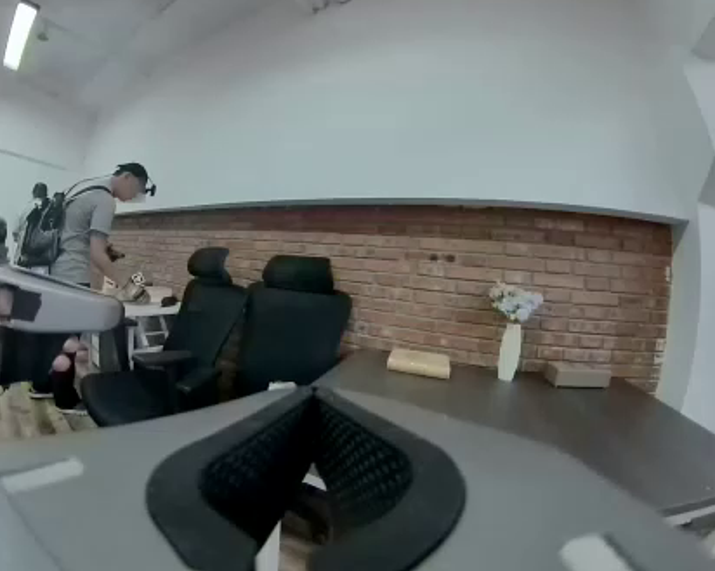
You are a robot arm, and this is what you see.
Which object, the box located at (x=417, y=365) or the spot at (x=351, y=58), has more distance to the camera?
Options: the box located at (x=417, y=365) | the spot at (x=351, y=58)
the spot at (x=351, y=58)
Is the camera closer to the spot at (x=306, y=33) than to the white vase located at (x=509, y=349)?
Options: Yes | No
No
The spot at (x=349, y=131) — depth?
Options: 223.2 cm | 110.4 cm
110.4 cm
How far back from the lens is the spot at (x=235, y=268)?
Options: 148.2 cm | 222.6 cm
148.2 cm
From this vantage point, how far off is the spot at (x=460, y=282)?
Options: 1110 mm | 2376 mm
1110 mm
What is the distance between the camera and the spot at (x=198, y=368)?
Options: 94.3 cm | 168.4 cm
94.3 cm
